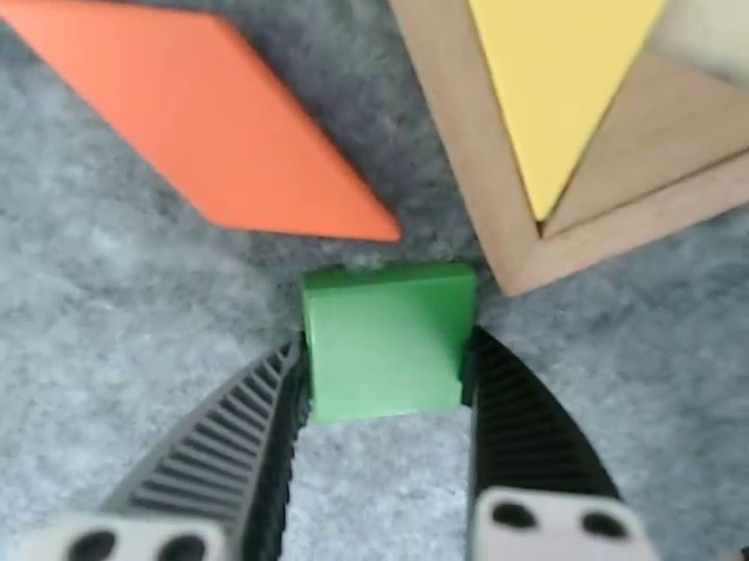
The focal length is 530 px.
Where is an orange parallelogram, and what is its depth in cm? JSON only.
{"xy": [212, 130], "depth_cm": 8.8}
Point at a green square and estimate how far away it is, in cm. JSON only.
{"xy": [386, 339], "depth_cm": 10.9}
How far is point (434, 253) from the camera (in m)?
0.112
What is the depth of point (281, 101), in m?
0.087
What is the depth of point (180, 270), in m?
0.110
